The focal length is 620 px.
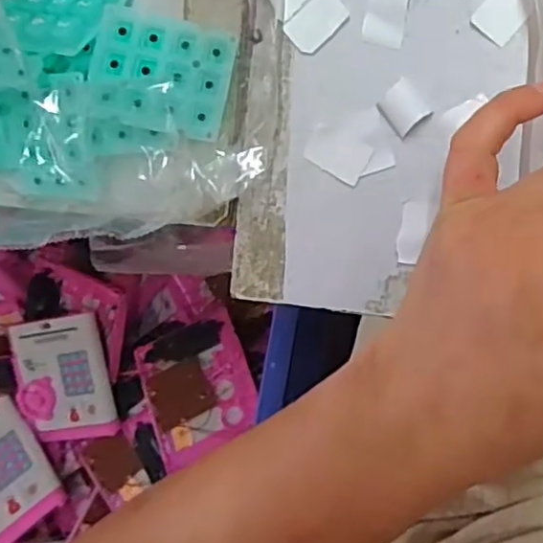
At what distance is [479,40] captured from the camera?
0.835ft

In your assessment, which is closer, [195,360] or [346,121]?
[346,121]

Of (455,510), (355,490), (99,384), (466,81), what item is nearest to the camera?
(355,490)

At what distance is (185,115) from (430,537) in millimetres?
260

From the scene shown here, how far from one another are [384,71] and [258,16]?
6.7 centimetres

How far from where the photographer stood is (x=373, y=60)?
27.0cm

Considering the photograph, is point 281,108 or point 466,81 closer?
point 466,81

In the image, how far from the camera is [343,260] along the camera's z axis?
293 mm

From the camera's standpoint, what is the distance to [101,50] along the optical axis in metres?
0.281

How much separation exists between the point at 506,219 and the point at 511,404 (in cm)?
5.5

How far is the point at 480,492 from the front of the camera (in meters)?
0.353

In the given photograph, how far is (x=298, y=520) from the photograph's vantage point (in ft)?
0.769

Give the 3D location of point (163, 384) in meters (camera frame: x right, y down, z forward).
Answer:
(-0.131, 0.137, 0.917)

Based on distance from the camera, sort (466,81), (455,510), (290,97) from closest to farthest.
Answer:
(466,81), (290,97), (455,510)

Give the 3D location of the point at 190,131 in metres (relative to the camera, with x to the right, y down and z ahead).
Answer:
(-0.036, -0.064, 0.286)

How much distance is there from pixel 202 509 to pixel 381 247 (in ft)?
0.398

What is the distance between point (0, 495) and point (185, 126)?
2.554ft

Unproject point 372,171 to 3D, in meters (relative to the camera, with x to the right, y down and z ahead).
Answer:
(0.046, -0.046, 0.283)

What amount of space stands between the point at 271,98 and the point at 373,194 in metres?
0.069

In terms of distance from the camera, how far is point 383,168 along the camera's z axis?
0.921 feet

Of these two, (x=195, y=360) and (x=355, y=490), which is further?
(x=195, y=360)

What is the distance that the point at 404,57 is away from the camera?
0.265 meters

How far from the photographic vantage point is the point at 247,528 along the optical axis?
24.6 centimetres
